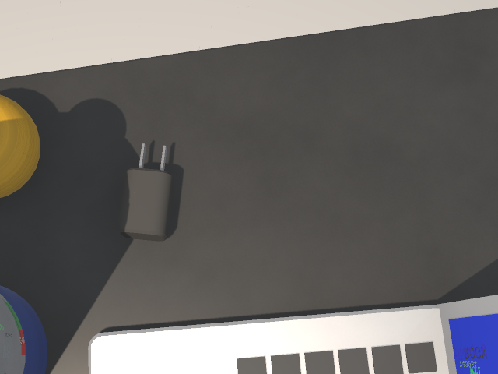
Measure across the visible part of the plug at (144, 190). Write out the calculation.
Actual size ≈ 2.8 cm
Edge pixels: (123, 188), (172, 194)
Apparent size = √((172 - 123)² + (194 - 188)²) = 49 px
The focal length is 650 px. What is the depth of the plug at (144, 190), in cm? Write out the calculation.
Depth = focal length · actual size / apparent size = 650 · 2.8 / 49 = 37.1 cm
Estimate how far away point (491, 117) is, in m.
0.41
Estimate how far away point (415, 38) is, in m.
0.42
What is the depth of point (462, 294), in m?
0.38
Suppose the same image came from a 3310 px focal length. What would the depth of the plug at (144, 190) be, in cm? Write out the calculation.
Depth = focal length · actual size / apparent size = 3310 · 2.8 / 49 = 189.1 cm
